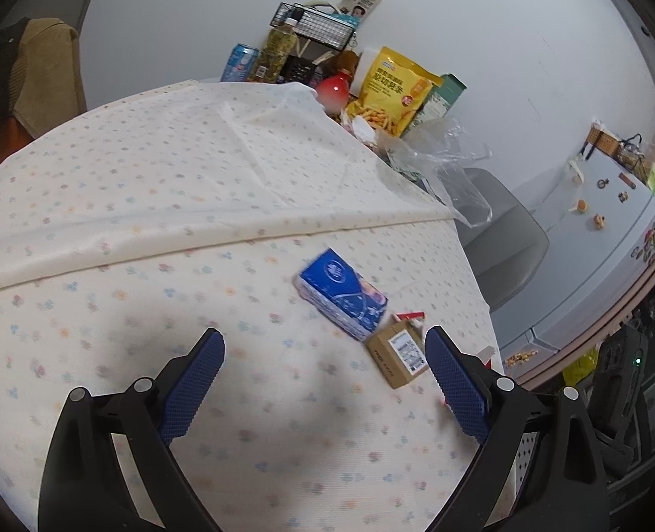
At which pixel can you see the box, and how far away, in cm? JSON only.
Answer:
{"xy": [399, 358], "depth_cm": 18.9}

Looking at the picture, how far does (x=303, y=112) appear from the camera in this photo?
42.0 cm

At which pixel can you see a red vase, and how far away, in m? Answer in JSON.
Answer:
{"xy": [334, 90], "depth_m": 0.615}

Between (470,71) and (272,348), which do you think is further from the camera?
(470,71)

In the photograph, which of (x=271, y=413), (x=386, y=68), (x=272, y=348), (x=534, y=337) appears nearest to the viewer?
(x=271, y=413)

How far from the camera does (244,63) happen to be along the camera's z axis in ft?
1.52

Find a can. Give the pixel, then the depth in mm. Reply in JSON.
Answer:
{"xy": [238, 62], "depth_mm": 456}

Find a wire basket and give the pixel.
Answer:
(318, 25)

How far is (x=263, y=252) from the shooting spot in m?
0.23

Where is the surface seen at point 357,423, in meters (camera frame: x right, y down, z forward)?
(0.021, 0.111, 0.162)

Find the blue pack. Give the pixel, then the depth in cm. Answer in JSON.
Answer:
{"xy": [341, 294], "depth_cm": 20.7}

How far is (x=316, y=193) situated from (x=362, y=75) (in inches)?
27.35

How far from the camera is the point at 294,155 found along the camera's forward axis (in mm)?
381

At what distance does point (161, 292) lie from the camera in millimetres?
153

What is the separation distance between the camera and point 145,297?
0.474ft

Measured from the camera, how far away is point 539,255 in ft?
1.91

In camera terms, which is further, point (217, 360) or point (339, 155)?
point (339, 155)

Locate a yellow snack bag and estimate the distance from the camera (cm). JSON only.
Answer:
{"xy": [393, 88], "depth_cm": 62.7}

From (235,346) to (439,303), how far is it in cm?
25.3

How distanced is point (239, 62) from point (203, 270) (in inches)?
21.98

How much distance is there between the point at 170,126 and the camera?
0.911ft

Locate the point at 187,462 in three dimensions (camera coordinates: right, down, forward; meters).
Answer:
(-0.074, 0.106, 0.097)

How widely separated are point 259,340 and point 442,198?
51.1cm
